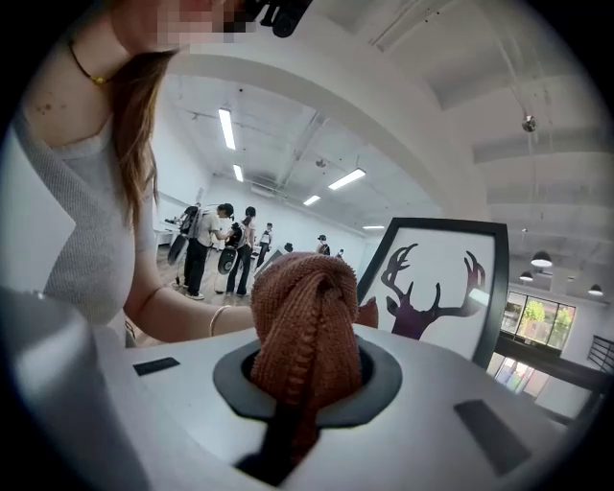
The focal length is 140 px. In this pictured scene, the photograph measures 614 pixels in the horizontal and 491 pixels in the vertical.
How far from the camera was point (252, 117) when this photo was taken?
2438 mm

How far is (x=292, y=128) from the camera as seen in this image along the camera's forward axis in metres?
2.632

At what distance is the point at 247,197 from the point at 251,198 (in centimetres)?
18.1

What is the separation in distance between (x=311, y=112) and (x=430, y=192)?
8.016 feet

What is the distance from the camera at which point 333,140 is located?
269.0 cm

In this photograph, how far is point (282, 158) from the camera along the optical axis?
3.799 metres

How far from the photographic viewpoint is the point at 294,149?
10.726 feet

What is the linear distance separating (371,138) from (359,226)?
5.734 metres

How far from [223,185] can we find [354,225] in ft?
19.644

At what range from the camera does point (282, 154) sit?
3.604 metres

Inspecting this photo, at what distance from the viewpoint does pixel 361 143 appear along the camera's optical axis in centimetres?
253.3

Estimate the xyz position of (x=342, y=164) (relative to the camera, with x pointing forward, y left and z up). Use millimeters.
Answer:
(3377, -846, 2090)

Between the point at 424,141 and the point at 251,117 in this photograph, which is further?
the point at 251,117

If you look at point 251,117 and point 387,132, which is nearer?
point 387,132

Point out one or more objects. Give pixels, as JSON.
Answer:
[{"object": "cloth", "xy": [308, 326]}]

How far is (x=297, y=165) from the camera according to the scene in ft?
12.877

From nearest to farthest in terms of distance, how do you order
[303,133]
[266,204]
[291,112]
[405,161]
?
[405,161], [291,112], [303,133], [266,204]

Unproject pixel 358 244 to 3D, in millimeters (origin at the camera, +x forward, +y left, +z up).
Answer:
(6565, -2261, 80)
